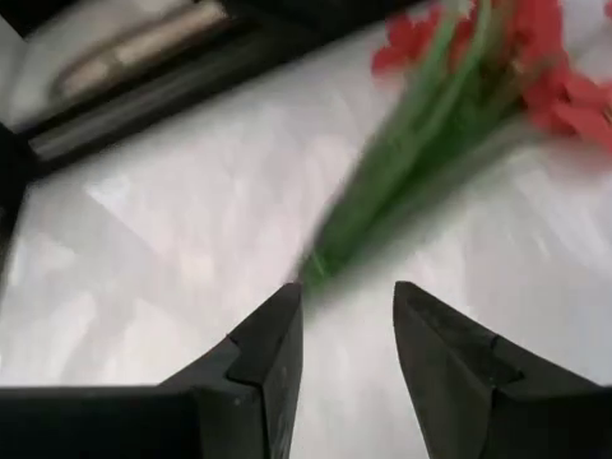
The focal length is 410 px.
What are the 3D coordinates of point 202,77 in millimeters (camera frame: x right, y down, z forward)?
(-66, -96, 260)

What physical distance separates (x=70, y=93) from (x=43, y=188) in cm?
8.3

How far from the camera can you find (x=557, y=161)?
15.7 cm

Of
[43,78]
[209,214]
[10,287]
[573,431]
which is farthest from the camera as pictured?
[43,78]

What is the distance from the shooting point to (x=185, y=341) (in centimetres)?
16.9

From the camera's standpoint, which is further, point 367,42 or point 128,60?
point 128,60

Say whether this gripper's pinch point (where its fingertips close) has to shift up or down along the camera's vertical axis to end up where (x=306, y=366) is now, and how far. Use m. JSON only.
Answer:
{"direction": "down", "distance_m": 0.030}

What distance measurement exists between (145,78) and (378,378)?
10.08 inches

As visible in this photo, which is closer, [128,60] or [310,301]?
[310,301]

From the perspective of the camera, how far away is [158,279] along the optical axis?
0.637 feet

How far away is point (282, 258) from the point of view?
176 mm

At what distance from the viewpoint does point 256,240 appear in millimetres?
186

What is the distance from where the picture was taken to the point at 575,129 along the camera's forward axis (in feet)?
0.495

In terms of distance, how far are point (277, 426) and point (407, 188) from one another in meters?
0.114

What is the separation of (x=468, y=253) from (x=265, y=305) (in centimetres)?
9.2

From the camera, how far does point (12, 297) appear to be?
224mm

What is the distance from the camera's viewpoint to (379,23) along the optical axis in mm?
237

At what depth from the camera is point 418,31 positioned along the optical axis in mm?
197

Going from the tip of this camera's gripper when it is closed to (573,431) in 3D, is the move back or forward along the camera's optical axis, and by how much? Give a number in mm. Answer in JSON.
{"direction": "back", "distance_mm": 66}

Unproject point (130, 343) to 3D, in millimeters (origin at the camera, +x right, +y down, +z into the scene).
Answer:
(-76, 50, 178)

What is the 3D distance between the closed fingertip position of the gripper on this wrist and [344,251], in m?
0.051

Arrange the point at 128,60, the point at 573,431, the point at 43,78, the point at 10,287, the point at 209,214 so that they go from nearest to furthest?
the point at 573,431 → the point at 209,214 → the point at 10,287 → the point at 128,60 → the point at 43,78

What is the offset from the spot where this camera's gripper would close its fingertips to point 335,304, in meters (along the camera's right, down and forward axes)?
(0.000, 0.009, 0.047)

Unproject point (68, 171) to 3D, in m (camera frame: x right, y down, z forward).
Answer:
(-0.161, -0.039, 0.278)

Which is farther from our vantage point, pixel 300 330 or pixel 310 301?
pixel 310 301

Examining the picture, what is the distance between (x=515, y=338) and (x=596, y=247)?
42mm

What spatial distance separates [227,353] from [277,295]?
0.029 metres
